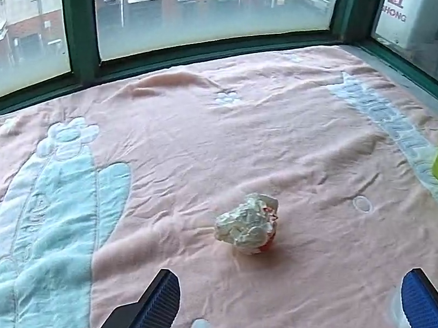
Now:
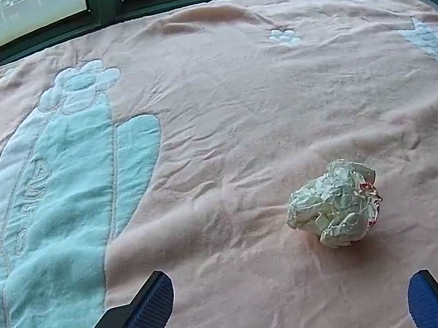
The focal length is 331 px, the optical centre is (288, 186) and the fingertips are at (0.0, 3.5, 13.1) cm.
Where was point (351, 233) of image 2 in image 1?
[254, 240]
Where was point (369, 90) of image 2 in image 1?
[290, 140]
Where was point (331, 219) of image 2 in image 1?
[240, 231]
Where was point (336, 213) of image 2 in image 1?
[244, 227]
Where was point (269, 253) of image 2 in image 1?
[204, 258]
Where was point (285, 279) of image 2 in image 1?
[214, 276]
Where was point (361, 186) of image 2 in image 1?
[263, 210]
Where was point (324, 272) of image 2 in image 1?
[242, 271]
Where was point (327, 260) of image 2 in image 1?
[244, 263]
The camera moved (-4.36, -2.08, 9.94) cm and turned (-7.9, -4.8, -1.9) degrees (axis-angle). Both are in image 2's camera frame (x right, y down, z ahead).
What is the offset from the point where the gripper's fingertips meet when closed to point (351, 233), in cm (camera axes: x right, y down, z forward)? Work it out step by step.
Match in image 1: (254, 240)
Lens distortion: small
Corrected for the turn = (254, 240) rotated by (7.9, 4.8, 1.9) degrees = (281, 193)
Disparity in x = 281 - 351 = -70 px
Pixels from centre = 281 - 288 = -7 px
Depth = (focal length · move right - pixels from centre · move ahead) / disparity = (331 · (-4.36) - (-7) · 9.94) / (-70) = (-1443.16 - (-69.58)) / (-70) = -1373.58 / (-70) = 19.6 cm
Right of the camera = (x - centre x) · depth / focal length = (351 - 288) · 19.6 / 331 = 3.7 cm
Down from the camera = (y - centre y) · depth / focal length = (233 - 186) · 19.6 / 331 = 2.8 cm
From the fingertips = (right, down, depth) - fingertips = (3.7, 2.8, 19.6) - (0.0, 3.5, 13.1) = (3.7, -0.7, 6.5) cm
Would closing now pinch that exact spot? no
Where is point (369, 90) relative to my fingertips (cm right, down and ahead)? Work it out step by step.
Match in image 1: (290, 140)
Lens distortion: too large to triangulate
Estimated depth ≈ 34.0 cm
Right of the camera ≈ 8.8 cm
Down from the camera ≈ -10.3 cm
From the fingertips = (right, down, depth) - fingertips = (8.8, -10.3, 34.0) - (0.0, 3.5, 13.1) = (8.8, -13.8, 20.9) cm
Would closing now pinch that exact spot? no
